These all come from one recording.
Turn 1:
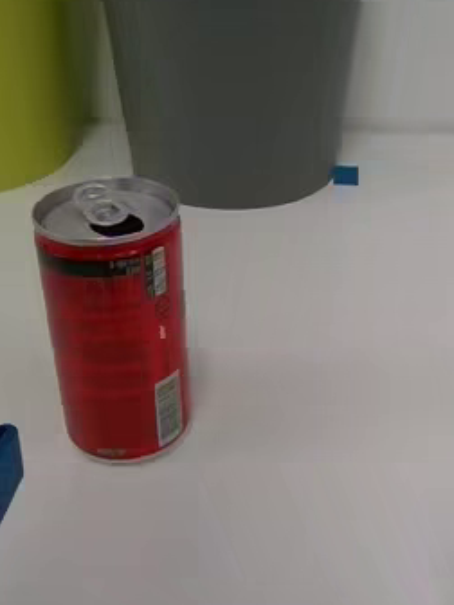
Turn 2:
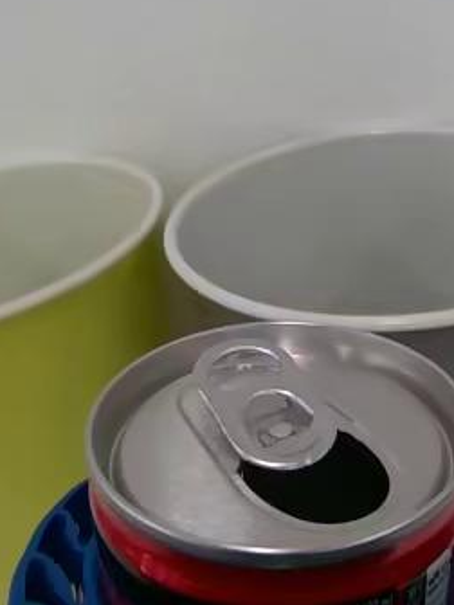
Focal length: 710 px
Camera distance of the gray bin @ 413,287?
0.44 m.
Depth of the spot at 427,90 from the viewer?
0.40 m.
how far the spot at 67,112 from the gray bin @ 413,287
0.24 m.
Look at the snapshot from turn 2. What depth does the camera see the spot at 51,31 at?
0.41 m.
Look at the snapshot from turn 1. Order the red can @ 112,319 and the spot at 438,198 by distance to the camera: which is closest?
The red can @ 112,319.
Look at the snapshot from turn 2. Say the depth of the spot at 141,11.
0.40 m.
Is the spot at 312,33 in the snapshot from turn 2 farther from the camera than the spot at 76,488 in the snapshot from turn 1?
Yes.
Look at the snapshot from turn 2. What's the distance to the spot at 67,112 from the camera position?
0.44 m.
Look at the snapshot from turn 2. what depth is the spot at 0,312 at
0.29 m.
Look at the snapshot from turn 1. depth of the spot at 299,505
0.27 m.
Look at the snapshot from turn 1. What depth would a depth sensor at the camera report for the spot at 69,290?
0.25 m.
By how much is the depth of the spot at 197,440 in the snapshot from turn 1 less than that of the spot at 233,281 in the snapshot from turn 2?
0.09 m.
